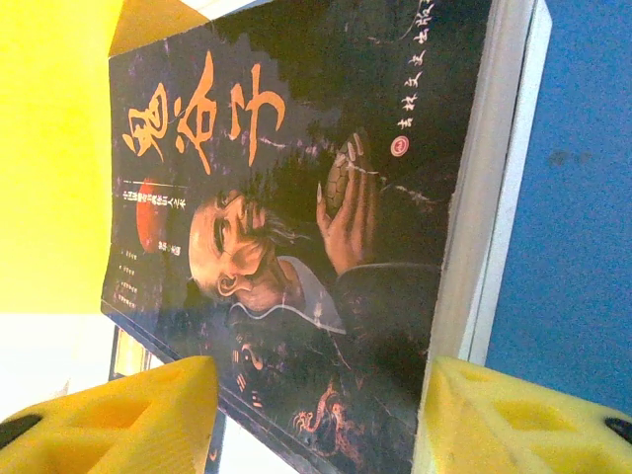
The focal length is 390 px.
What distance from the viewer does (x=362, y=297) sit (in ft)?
0.32

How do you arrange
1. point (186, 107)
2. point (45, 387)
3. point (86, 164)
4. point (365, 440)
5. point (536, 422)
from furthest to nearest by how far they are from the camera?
point (45, 387) → point (86, 164) → point (186, 107) → point (365, 440) → point (536, 422)

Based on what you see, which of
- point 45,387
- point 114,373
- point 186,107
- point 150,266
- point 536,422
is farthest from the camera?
point 45,387

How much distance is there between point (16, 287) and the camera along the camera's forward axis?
0.20m

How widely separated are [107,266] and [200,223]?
0.353 feet

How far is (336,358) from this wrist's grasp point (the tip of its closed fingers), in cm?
1.1

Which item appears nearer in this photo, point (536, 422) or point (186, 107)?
point (536, 422)

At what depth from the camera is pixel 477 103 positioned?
0.08 meters

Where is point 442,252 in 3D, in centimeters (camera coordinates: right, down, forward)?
(2.7, 0.3, 8.2)

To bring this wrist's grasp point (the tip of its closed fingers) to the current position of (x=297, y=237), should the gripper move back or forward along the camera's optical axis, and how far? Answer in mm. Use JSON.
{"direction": "forward", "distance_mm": 21}

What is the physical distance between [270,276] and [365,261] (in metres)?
0.04

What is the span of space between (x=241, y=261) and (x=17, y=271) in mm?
149

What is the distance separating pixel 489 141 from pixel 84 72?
8.78 inches

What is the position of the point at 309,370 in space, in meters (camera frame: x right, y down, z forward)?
(-0.001, 0.038, 0.111)

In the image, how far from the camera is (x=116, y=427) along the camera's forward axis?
0.239 feet

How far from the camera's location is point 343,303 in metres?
0.10

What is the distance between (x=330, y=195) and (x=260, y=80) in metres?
0.05

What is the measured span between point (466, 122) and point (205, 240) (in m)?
0.11

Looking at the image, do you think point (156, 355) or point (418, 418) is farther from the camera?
point (156, 355)

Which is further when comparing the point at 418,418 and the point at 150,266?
the point at 150,266

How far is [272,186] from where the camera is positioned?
0.12 m

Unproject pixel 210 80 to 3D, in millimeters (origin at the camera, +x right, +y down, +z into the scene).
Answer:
(-39, -59, 145)

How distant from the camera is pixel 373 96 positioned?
3.70 inches

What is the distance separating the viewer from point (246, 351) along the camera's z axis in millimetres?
132

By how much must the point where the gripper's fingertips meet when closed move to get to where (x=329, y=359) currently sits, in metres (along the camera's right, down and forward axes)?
(0.003, 0.000, 0.012)

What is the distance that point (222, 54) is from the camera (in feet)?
0.46

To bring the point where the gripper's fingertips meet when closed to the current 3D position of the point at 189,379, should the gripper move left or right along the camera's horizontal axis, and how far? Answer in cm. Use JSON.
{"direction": "left", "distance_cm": 2.6}
